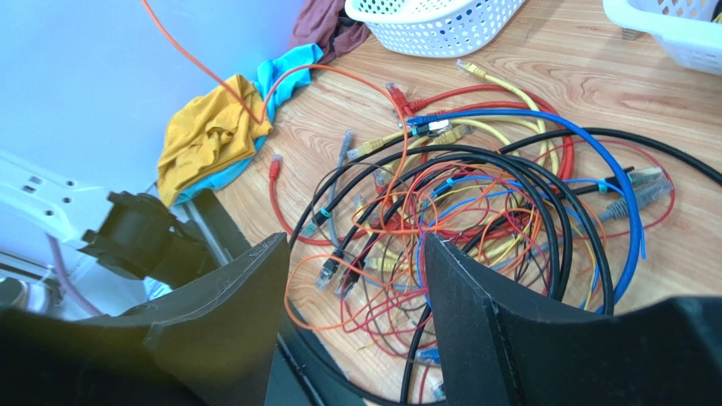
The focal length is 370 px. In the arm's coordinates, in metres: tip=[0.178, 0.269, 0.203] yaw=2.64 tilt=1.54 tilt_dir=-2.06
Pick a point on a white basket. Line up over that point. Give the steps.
White basket: pixel (432, 29)
Going straight down, the gripper lands at: (469, 356)
Offset right in the image ≈ 0.041 m, after correcting for the viewing angle (in raw pixels, the point is left of the landing spot)
Offset up in the image ≈ 0.348 m
Image right, in the arm's axes = (cos(yaw), sin(yaw)) = (cos(2.64), sin(2.64)) = (-0.877, 0.481)
Image up, in the arm's axes = (-sin(yaw), cos(yaw)) = (-0.481, -0.877)
Move = offset right · image right + offset up · image up = 0.041 · (-0.877, 0.481) + 0.348 · (-0.481, -0.877) = (-0.203, -0.285) m
New position = tip + move = (0.178, 0.269) + (-0.203, -0.285) = (-0.025, -0.016) m
Length of the move = √((-0.203)² + (-0.285)²) = 0.350 m
Lined up to begin with (within 0.02 m)? 0.350 ≥ 0.02, so no
